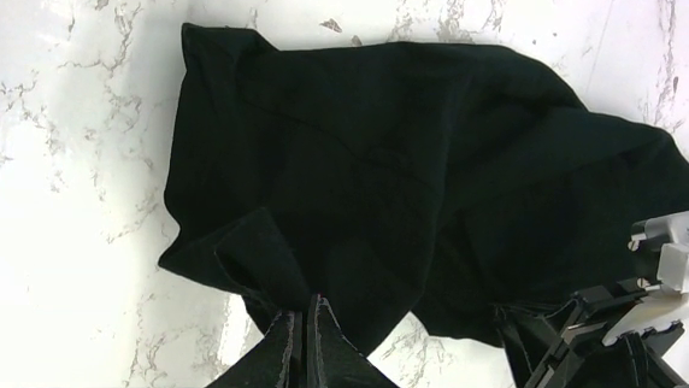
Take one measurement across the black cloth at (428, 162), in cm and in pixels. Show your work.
True size ≈ 19.3 cm
Edge pixels: (418, 317), (437, 44)
Size in pixels = √((437 - 418)² + (317 - 44)²) = 274 px
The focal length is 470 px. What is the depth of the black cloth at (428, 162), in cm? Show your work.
Depth = focal length · true size / size in pixels = 470 · 19.3 / 274 = 33.1 cm
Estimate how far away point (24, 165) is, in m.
0.246
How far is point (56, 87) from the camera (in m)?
0.244
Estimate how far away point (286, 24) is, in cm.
28.5
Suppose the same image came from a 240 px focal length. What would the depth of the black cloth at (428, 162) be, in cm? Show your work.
Depth = focal length · true size / size in pixels = 240 · 19.3 / 274 = 16.9 cm
